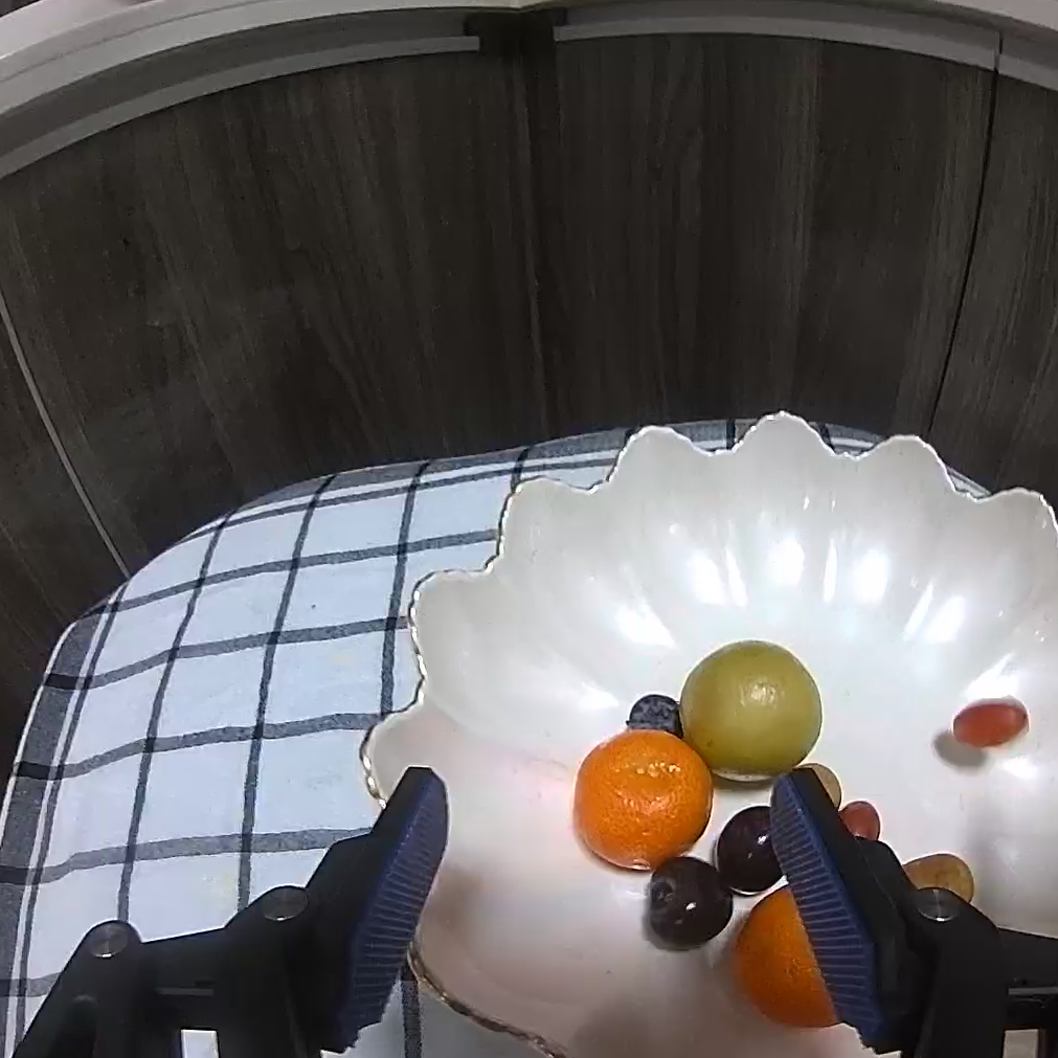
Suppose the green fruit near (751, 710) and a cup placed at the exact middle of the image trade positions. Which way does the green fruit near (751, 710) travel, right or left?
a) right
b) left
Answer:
b
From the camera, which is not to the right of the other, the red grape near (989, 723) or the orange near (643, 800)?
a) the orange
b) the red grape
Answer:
a
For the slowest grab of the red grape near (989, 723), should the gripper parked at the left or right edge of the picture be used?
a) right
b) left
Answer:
b
